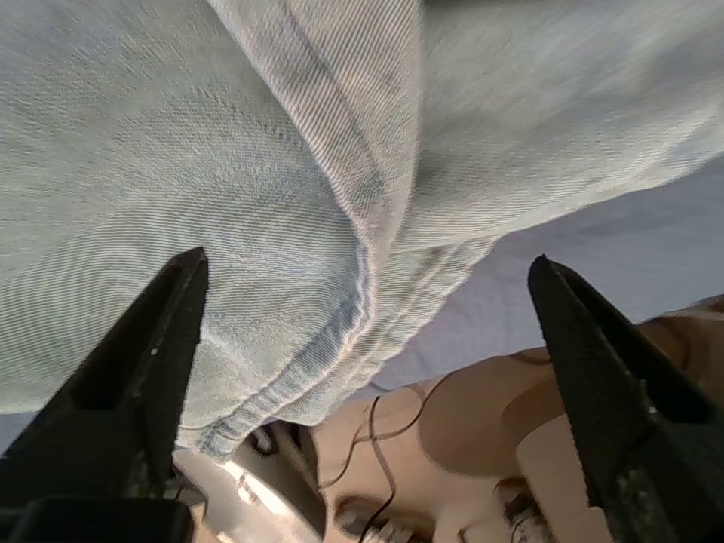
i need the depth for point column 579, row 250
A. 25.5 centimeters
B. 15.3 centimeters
A.
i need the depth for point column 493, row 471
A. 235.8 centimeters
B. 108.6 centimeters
B.
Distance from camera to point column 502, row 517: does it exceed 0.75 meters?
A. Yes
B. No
A.
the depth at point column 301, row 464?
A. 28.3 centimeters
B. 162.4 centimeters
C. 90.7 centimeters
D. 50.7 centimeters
C.
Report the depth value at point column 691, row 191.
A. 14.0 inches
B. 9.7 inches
B.
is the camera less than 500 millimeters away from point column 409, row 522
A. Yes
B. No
B.
